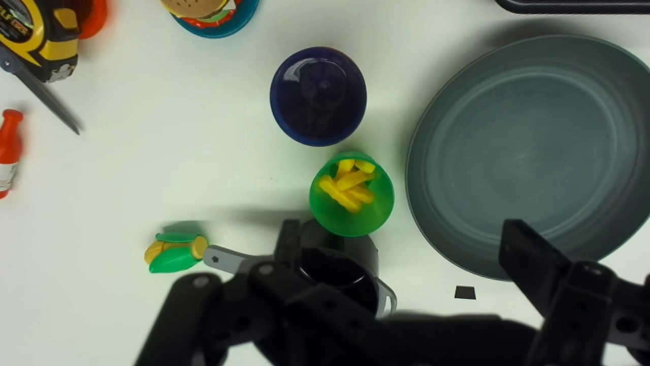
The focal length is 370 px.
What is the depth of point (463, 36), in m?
0.357
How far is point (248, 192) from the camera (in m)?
0.428
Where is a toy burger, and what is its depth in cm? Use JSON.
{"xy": [213, 18], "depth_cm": 33.5}
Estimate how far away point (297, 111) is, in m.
0.309
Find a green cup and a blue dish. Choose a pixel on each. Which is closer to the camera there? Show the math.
Green cup: at (346, 224), depth ≈ 35.9 cm
Blue dish: at (319, 98), depth ≈ 30.6 cm
Comparison: 30.6 < 35.9
Closer: blue dish
